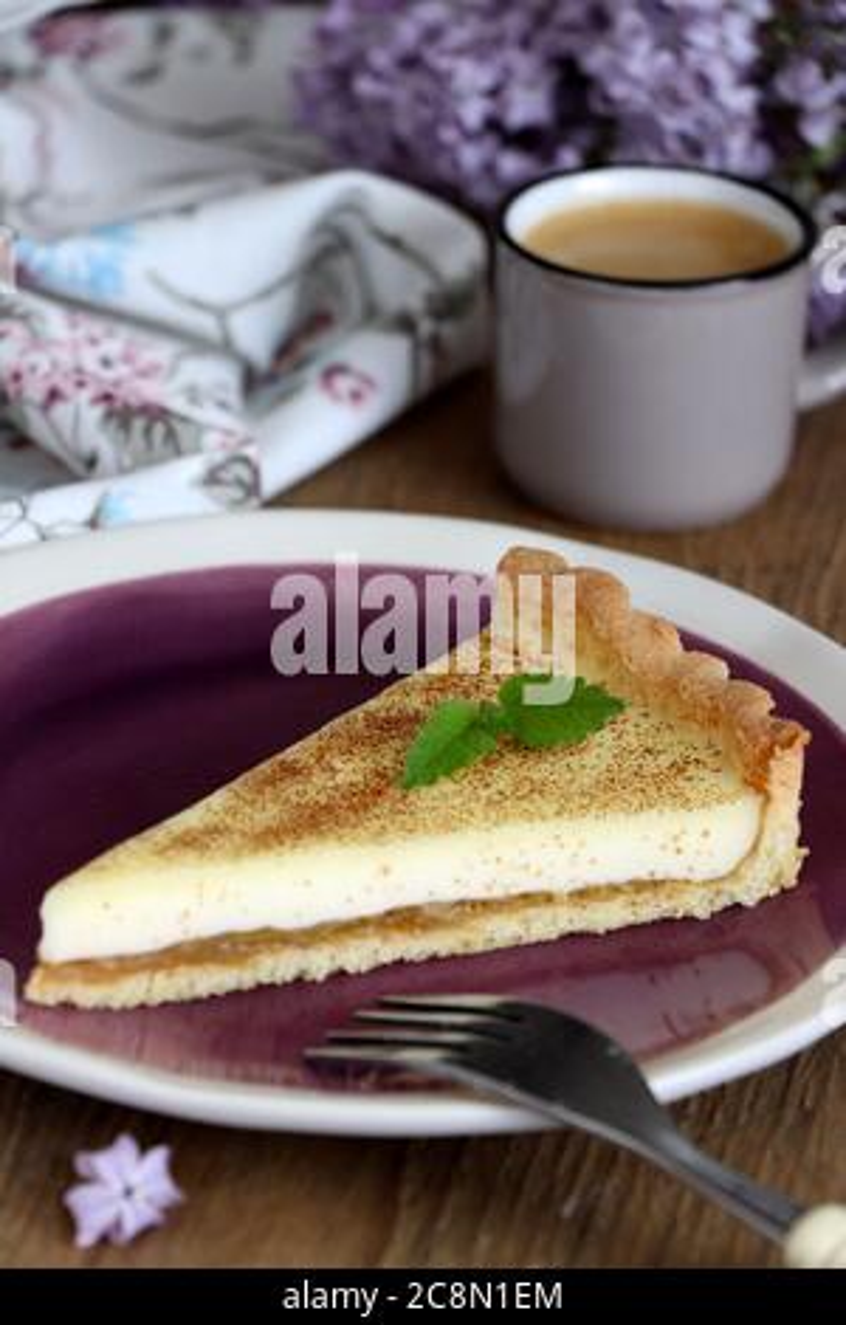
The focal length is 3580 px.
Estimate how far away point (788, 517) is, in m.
0.733
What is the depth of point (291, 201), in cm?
77.2
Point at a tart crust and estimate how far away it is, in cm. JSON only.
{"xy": [528, 914], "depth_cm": 57.3}
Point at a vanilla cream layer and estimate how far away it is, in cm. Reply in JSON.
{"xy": [390, 878], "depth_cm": 57.1}
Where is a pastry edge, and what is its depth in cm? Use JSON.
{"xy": [672, 672], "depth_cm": 60.4}
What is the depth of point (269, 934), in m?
0.566
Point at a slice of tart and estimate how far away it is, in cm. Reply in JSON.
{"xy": [452, 833], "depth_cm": 57.1}
